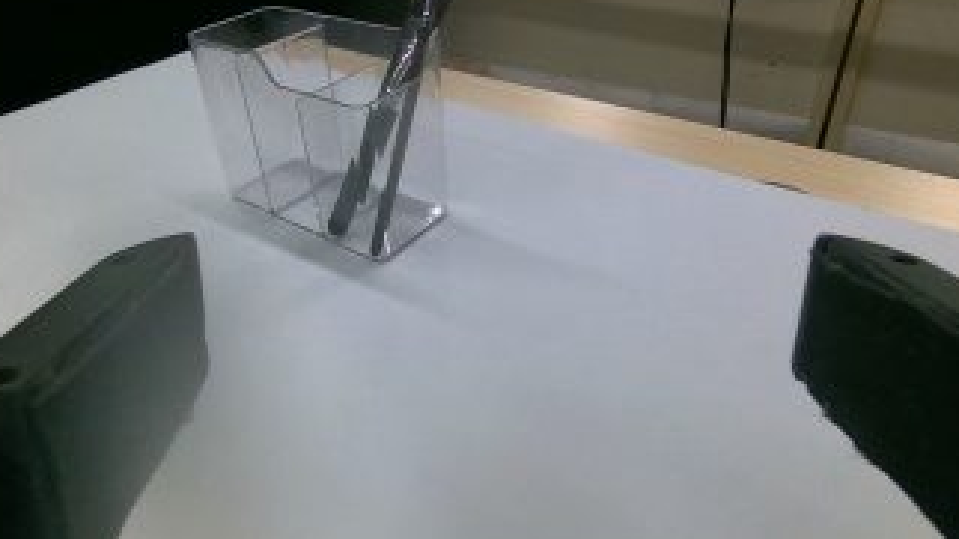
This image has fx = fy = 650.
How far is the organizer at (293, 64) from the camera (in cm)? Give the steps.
True span ≈ 12.4 cm
Edges: (312, 14), (322, 237)
Span in the image = √((322 - 312)² + (237 - 14)²) = 223 px
Depth = focal length × true span / span in the image = 650 × 12.4 / 223 = 36.1 cm
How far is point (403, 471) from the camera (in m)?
0.226
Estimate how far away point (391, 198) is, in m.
0.317
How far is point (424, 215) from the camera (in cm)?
34.2
